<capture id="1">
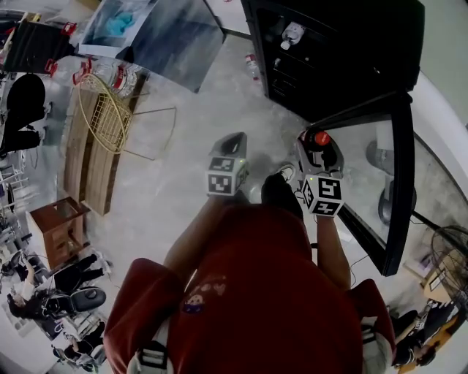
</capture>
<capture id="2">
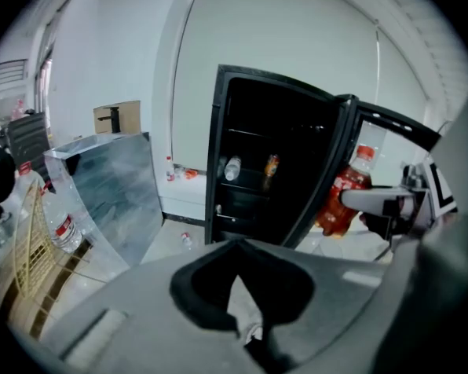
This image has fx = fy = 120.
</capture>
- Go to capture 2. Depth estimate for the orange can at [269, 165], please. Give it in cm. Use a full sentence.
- The orange can at [269, 165] is at a depth of 60.5 centimetres.
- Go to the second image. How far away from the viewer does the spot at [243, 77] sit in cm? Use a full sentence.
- The z-distance from the camera to the spot at [243, 77] is 23.1 centimetres.
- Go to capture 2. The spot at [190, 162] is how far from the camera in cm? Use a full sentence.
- The depth at the spot at [190, 162] is 100.6 centimetres.
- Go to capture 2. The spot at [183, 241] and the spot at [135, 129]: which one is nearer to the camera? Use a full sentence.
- Between the spot at [183, 241] and the spot at [135, 129], the lens is nearest to the spot at [135, 129].
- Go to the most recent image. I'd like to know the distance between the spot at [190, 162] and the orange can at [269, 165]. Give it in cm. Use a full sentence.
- distance from the spot at [190, 162] to the orange can at [269, 165] is roughly 71.4 centimetres
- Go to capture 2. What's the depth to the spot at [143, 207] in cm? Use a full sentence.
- The depth at the spot at [143, 207] is 75.0 centimetres.
